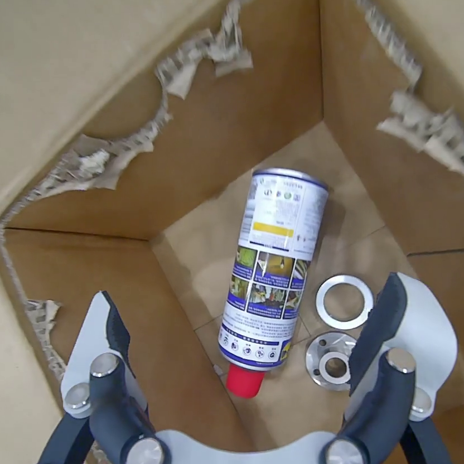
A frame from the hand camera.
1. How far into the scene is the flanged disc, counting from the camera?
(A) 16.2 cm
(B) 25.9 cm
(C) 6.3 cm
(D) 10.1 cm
B
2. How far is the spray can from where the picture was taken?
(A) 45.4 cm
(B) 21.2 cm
B
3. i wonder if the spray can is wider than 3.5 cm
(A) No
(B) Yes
B
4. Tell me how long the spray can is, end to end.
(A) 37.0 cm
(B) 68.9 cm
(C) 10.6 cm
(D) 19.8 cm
D
